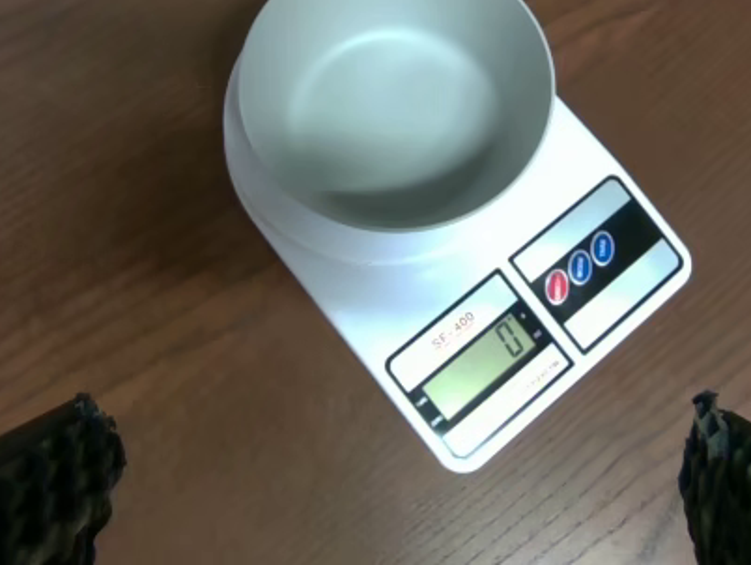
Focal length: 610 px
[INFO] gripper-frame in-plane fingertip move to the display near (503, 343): 44 millimeters right / 93 millimeters down
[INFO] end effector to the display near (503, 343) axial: 151 millimeters
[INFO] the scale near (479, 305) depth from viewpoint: 272 millimeters
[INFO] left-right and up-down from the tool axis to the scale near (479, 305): 33 millimeters right / 79 millimeters down
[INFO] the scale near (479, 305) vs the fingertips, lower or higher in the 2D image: higher
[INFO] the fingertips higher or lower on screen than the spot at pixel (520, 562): higher
